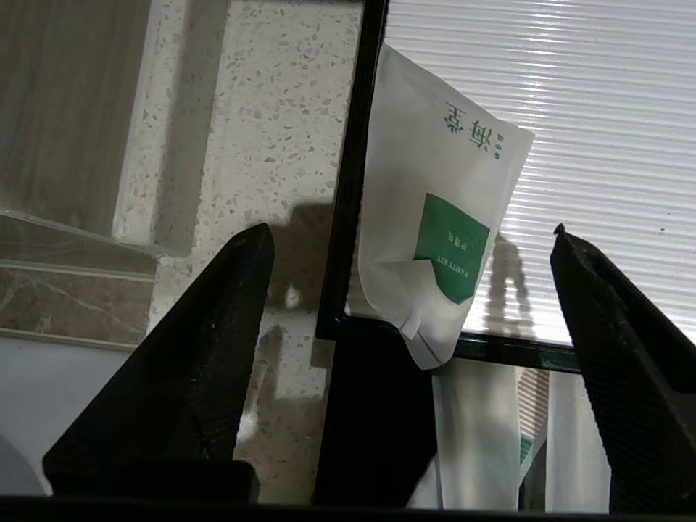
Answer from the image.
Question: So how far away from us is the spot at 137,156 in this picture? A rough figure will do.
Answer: 21 cm

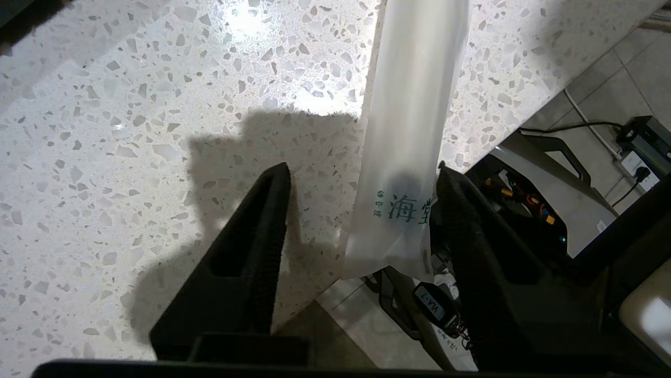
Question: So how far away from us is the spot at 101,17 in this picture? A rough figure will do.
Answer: 12 cm

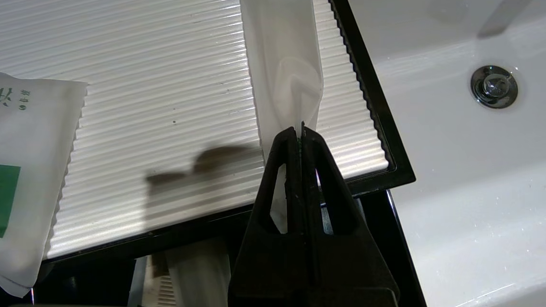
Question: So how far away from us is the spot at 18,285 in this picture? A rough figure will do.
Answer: 12 cm

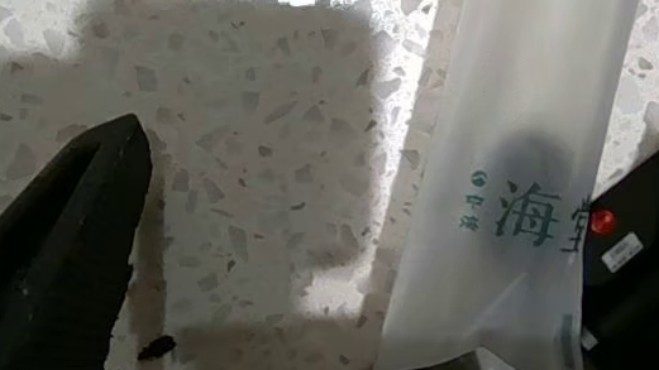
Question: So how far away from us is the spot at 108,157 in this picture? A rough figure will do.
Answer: 11 cm

